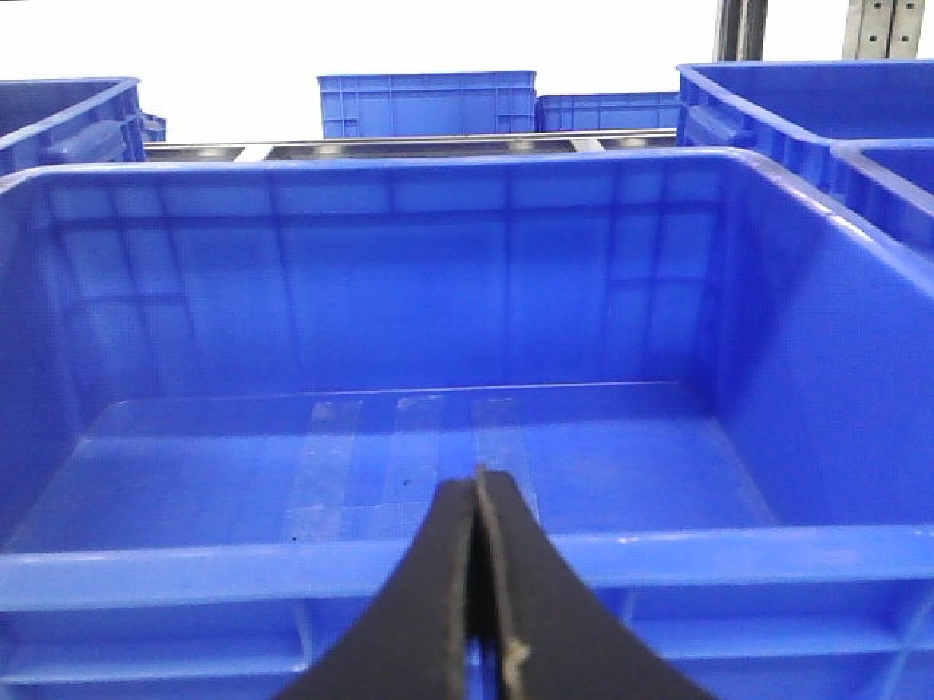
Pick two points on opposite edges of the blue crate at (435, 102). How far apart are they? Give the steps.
Real size ~ 32.0 cm
Edge pixels: (322, 107), (533, 102)
Size in pixels = sqrt((533 - 322)**2 + (107 - 102)**2) = 211 px
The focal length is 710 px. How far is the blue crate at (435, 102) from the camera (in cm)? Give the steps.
Distance from the camera = focal length * real size / size in pixels = 710 * 32.0 / 211 = 107.7 cm
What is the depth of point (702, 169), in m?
0.402
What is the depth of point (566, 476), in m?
0.392
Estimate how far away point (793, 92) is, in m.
0.657
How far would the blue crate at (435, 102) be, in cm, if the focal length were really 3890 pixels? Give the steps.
Distance from the camera = focal length * real size / size in pixels = 3890 * 32.0 / 211 = 590.0 cm
